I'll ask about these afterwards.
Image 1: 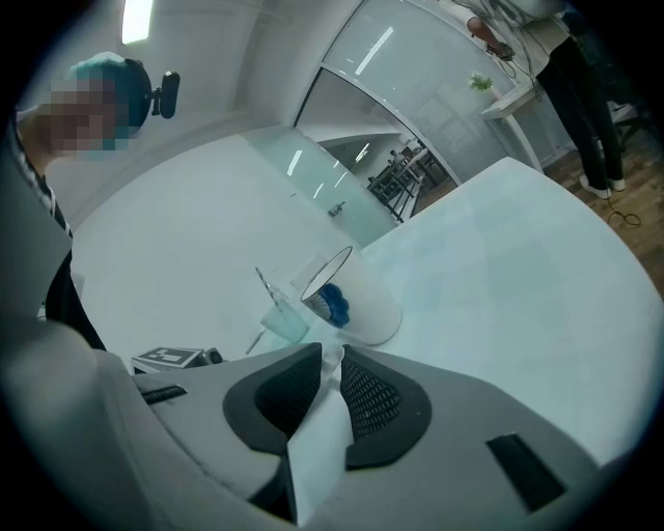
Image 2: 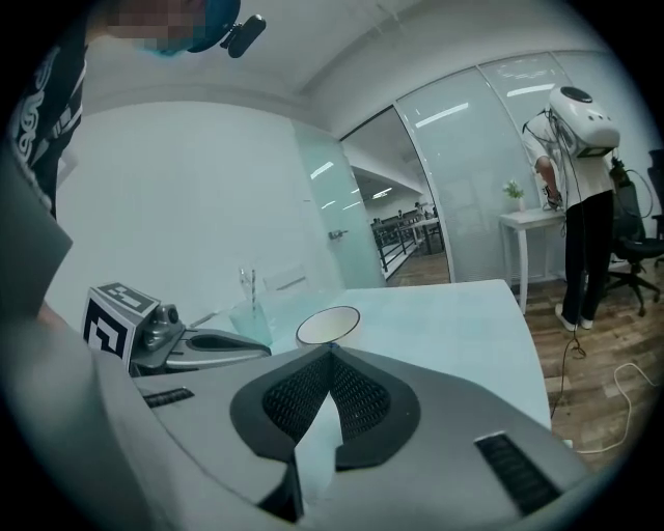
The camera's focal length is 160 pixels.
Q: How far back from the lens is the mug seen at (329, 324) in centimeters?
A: about 19.7cm
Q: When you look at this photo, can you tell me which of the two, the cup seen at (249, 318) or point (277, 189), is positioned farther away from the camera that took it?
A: point (277, 189)
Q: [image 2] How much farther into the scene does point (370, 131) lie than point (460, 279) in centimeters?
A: about 31.4cm
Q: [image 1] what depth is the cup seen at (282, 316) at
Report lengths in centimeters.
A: about 32.2cm
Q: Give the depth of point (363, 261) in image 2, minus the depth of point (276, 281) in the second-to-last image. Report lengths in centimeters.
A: 74.8cm
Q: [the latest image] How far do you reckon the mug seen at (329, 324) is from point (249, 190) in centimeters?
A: about 119.8cm
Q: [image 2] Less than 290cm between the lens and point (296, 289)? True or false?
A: true
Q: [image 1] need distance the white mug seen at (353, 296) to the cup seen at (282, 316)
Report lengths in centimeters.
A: about 24.5cm
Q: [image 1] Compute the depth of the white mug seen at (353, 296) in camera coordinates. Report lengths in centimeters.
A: about 12.8cm
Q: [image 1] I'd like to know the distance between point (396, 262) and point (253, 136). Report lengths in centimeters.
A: about 203.5cm
